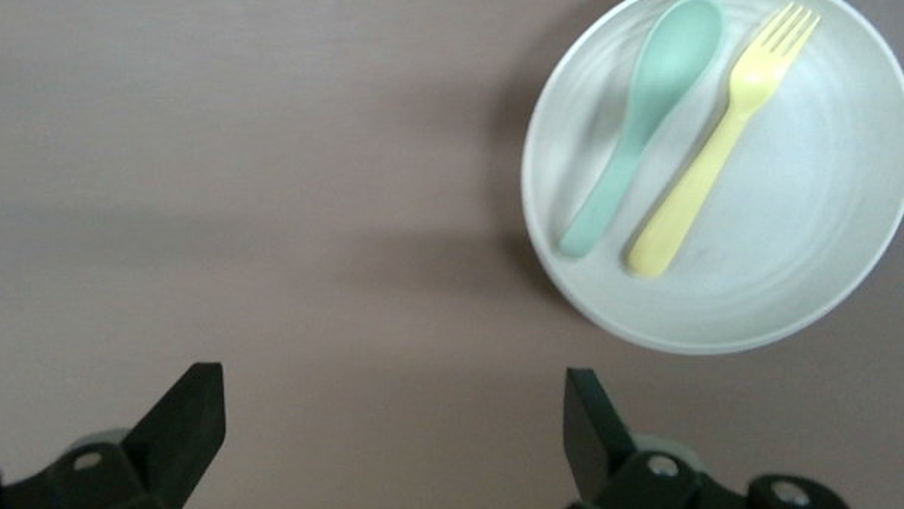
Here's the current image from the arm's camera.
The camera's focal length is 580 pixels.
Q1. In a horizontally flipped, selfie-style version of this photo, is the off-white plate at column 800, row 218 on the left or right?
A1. left

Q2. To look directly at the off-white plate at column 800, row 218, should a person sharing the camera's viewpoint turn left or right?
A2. right

